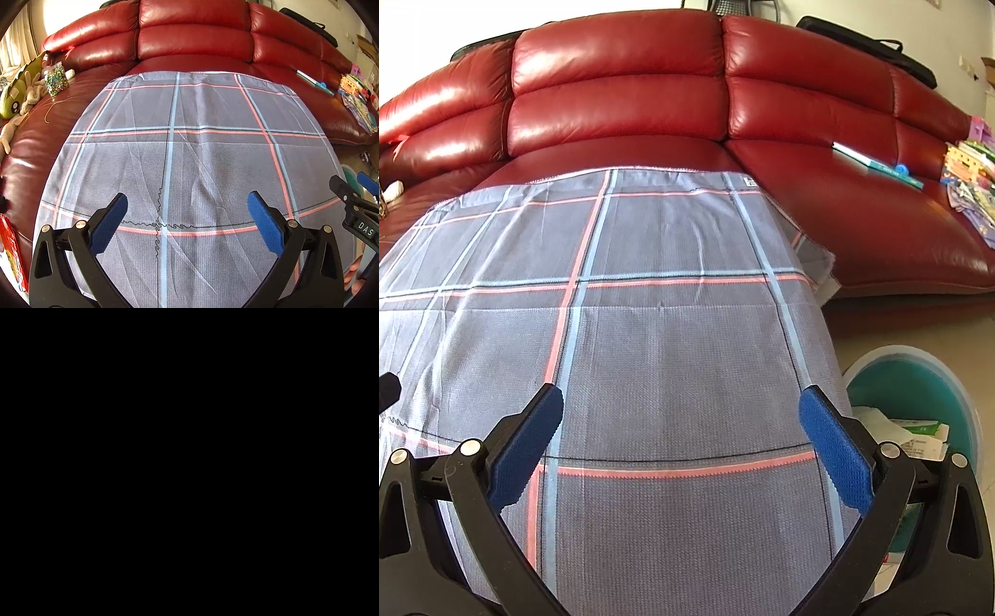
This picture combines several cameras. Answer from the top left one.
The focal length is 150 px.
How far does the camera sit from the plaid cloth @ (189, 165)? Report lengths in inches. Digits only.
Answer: 7.7
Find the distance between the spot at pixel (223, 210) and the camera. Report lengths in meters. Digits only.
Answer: 0.157
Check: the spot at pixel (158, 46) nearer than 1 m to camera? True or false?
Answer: True
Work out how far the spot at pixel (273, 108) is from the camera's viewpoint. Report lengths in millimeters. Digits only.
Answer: 283
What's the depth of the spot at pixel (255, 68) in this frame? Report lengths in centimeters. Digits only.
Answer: 66.0
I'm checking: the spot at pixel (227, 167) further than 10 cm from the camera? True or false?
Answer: True
